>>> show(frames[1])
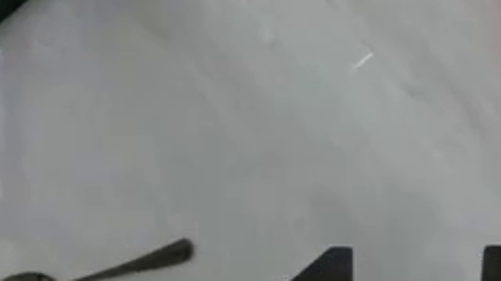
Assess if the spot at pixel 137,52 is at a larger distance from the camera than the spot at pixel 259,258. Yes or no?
Yes.
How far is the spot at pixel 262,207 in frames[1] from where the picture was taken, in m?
The depth is 0.427 m.
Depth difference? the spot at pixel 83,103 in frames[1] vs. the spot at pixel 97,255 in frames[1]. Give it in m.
The spot at pixel 83,103 in frames[1] sits 0.093 m further back.
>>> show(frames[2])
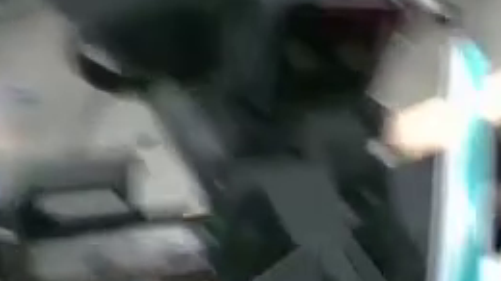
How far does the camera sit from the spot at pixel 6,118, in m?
Approximately 4.329 m.
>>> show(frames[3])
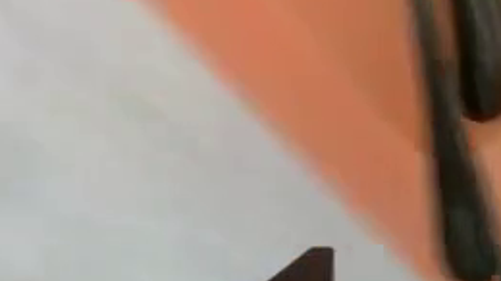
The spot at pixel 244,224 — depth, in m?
About 0.248 m.
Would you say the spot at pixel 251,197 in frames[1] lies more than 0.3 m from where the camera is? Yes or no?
Yes.
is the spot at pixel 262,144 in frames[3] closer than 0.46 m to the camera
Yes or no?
Yes.
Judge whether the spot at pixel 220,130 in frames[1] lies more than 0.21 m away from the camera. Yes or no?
Yes.
